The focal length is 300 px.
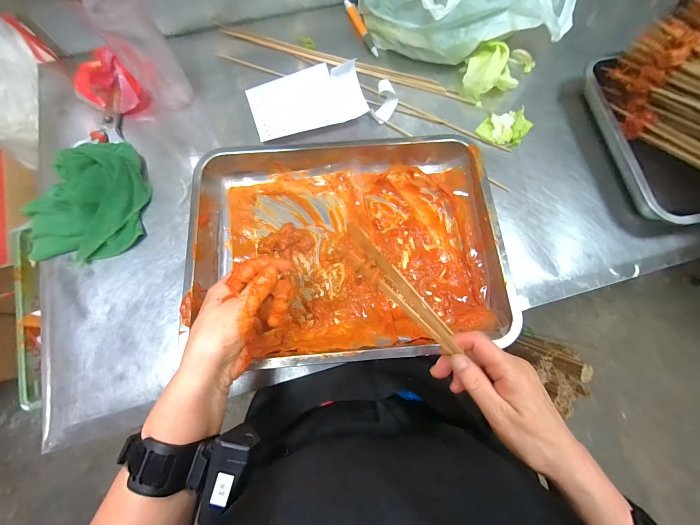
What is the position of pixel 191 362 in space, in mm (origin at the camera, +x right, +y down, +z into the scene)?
(-129, 82, 243)

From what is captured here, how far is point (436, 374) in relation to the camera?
0.956 ft

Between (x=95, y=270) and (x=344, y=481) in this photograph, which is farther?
(x=95, y=270)

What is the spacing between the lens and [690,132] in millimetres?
417

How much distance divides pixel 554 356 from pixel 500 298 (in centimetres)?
33.5

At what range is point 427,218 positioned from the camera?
42.4cm

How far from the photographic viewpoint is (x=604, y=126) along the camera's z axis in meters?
0.46

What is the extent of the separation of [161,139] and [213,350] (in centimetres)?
37.7

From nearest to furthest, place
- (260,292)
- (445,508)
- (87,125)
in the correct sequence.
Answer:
(445,508)
(260,292)
(87,125)

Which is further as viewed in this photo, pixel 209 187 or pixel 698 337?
pixel 698 337

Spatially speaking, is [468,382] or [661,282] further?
[661,282]

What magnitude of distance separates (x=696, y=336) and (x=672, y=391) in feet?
0.70

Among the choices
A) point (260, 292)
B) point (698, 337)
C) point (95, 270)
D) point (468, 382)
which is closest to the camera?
point (468, 382)

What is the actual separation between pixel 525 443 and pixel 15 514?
1.52 metres

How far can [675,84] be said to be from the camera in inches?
16.09

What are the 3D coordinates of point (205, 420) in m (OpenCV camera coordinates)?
(-0.121, 0.133, 0.251)

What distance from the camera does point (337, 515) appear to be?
0.569 ft

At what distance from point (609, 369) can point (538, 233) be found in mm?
935

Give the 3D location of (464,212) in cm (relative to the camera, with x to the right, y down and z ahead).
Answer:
(16.0, -6.9, 41.6)

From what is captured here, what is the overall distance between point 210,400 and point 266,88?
460 millimetres

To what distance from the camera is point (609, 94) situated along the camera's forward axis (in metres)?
0.47

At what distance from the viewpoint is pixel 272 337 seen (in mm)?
376

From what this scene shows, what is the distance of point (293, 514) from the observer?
17.6 centimetres
